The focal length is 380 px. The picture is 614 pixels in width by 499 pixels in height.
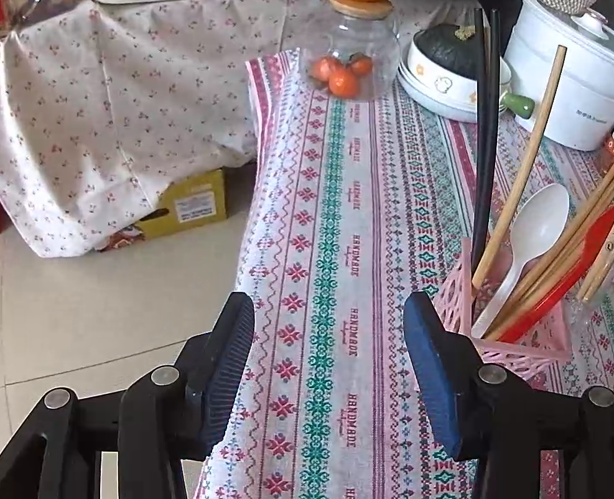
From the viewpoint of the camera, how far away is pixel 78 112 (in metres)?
0.481

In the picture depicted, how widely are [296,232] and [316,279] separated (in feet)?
0.160

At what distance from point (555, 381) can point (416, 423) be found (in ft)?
0.455

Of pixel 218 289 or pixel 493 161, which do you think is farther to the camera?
pixel 218 289

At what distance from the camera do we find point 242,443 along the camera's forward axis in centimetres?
23.2

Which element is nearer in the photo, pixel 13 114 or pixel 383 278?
pixel 383 278

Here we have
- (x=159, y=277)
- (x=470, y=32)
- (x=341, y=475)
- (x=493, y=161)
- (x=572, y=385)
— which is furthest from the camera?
(x=159, y=277)

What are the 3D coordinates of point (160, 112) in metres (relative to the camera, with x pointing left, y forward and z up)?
(0.243, 0.565, 0.216)

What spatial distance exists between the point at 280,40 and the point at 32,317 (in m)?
0.659

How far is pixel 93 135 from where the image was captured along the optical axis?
517mm

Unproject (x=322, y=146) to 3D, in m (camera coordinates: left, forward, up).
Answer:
(-0.017, 0.411, 0.113)

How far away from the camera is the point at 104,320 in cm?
58.7

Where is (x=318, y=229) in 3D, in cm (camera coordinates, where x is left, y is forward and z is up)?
(-1.0, 34.5, 1.8)

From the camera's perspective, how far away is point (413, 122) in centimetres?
45.9

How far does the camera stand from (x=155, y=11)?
43.3 centimetres

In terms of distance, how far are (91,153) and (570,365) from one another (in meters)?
0.678

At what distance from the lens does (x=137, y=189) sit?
546 mm

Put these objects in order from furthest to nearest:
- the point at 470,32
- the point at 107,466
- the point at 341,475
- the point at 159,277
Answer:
1. the point at 159,277
2. the point at 107,466
3. the point at 470,32
4. the point at 341,475

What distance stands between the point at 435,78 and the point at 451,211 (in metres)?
0.183

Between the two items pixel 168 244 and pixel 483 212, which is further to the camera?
pixel 168 244

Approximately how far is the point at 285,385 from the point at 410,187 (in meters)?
0.241

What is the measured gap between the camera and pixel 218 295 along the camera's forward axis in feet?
2.124

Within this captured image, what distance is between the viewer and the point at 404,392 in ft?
0.874
